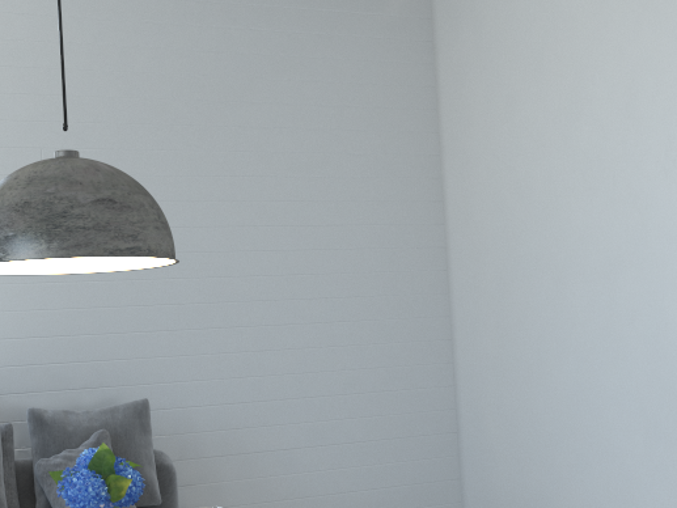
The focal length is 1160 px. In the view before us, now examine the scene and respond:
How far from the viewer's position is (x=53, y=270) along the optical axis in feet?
11.8

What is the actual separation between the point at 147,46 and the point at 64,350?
70.8 inches

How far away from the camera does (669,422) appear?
5.42m

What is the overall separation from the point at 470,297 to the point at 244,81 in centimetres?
189

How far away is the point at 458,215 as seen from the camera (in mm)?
7254

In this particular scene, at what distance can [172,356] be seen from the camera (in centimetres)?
666

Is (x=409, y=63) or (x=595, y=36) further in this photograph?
(x=409, y=63)

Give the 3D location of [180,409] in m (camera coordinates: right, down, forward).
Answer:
(-0.90, 0.89, 6.65)

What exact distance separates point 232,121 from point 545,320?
86.0 inches

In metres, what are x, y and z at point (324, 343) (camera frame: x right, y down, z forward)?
(-0.09, 0.54, 7.03)

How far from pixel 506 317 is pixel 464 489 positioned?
1.23m

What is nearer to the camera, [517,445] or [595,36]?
[595,36]

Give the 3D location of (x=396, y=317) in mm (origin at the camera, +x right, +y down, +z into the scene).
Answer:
(361, 398, 7238)

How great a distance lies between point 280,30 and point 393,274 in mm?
1636

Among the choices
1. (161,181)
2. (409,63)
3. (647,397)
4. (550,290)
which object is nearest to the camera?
(647,397)

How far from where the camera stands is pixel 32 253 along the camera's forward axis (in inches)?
120

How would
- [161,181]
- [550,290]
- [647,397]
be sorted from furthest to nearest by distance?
[161,181]
[550,290]
[647,397]

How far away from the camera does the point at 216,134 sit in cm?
689

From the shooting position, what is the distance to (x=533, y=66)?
6444 mm

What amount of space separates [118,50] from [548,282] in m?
2.75

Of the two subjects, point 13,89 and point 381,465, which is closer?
point 13,89

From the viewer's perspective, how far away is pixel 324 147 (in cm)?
716

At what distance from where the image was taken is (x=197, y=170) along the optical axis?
6.83 m
